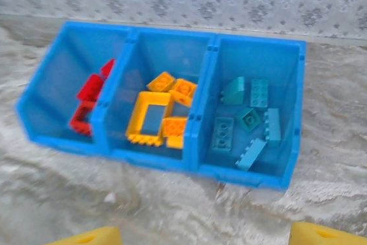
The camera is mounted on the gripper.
The off-center distance of the blue containers near (155,159) from the gripper centerline is 7.6 centimetres left.
The approach-axis offset between the TCP and the blue containers near (155,159) is 29.6 centimetres.
